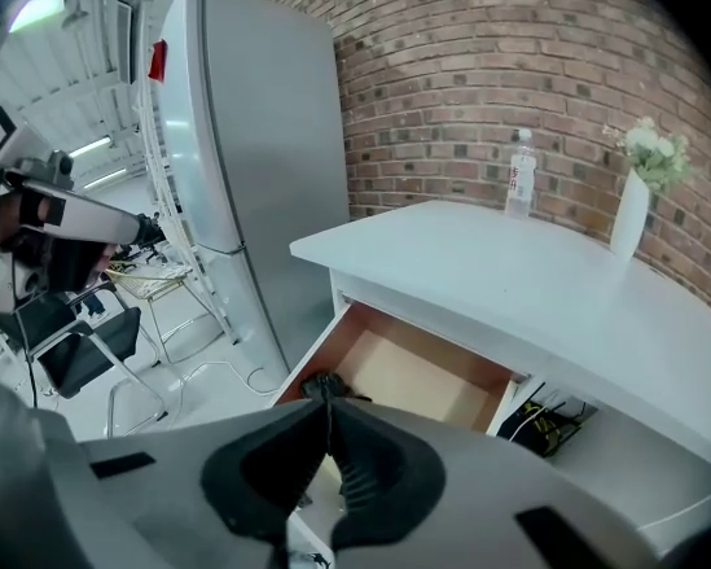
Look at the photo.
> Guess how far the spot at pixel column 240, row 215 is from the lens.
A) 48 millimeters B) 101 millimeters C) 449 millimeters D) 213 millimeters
C
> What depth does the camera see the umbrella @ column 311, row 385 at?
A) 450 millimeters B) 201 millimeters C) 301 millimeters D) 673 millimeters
C
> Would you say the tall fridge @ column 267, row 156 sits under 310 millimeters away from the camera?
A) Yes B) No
B
